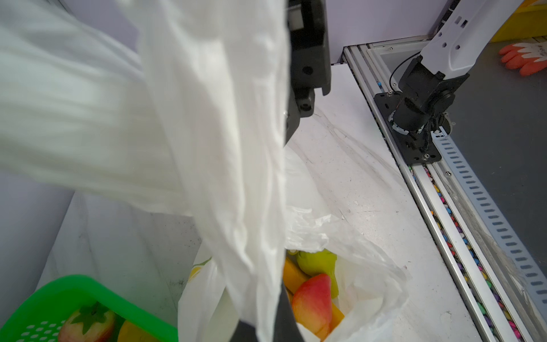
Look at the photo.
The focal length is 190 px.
Along the viewing direction, how far away is the red-yellow apple located at column 312, row 302? 0.232 m
how far between the red-yellow apple located at column 312, row 302 and pixel column 441, row 256 0.272 m
Find the distance between pixel column 358, row 223 and the camera. 0.358 m
Between pixel column 415, row 258 and pixel column 495, row 329, what's the distance? 0.123 m
Is pixel column 459, row 120 nearer to the camera than pixel column 164, row 292, or the other way round? pixel column 164, row 292
